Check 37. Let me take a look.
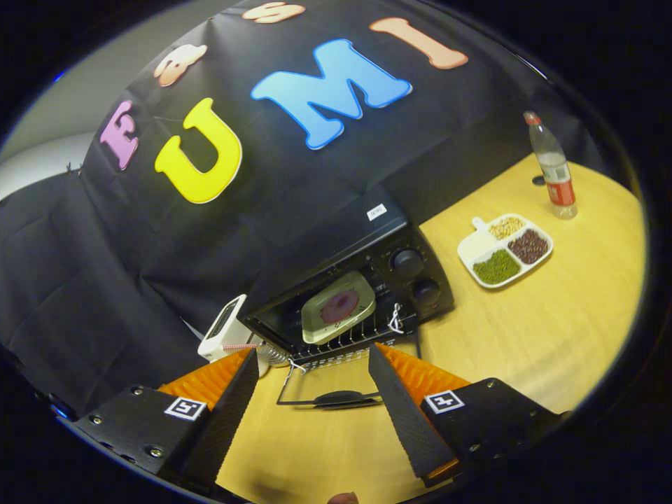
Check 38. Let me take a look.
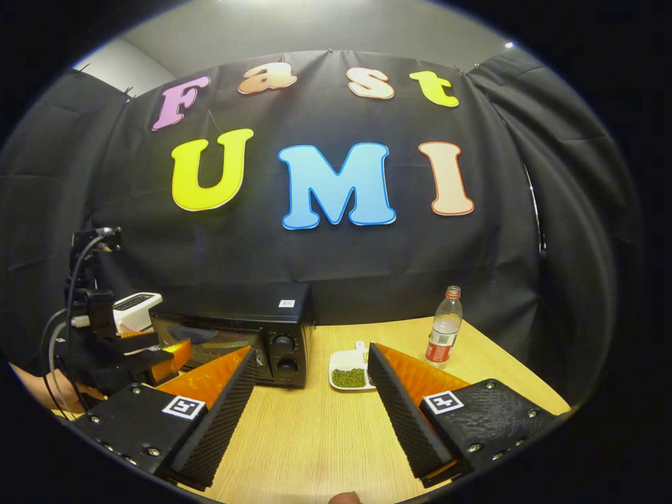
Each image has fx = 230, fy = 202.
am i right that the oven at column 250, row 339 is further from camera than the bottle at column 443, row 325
no
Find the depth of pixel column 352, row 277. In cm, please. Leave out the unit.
67.7
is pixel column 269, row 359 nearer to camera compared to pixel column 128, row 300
yes
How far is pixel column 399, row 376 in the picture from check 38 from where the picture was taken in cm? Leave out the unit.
9.6
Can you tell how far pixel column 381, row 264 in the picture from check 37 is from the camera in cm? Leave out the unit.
28.1
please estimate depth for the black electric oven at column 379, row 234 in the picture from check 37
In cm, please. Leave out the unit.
27.7
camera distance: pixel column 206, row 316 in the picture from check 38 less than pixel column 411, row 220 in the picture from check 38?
yes
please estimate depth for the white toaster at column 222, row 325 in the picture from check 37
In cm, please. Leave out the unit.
46.4
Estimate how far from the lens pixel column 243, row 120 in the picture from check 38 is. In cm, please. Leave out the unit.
61.7
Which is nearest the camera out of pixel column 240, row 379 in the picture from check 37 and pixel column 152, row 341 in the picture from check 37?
pixel column 240, row 379 in the picture from check 37
